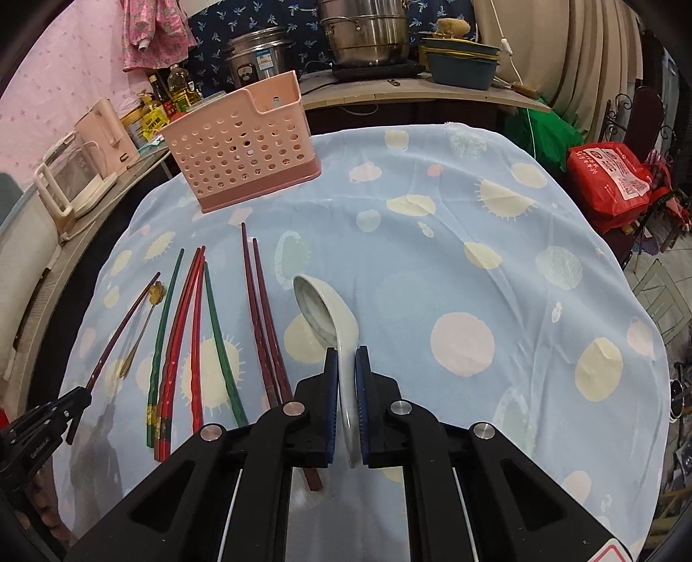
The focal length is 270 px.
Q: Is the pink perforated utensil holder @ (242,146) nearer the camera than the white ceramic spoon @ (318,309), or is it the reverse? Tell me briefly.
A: The white ceramic spoon, I think.
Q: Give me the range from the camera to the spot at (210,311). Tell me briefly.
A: Close to 223 mm.
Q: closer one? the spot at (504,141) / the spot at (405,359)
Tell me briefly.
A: The spot at (405,359), I think.
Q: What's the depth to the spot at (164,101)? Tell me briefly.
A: Around 673 mm.
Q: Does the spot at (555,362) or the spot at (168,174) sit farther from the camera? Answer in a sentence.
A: The farther one is the spot at (168,174).
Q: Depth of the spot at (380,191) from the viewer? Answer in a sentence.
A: It's roughly 286 mm from the lens.
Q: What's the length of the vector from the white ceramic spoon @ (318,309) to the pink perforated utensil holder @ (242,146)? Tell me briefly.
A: Straight line: 245 mm.
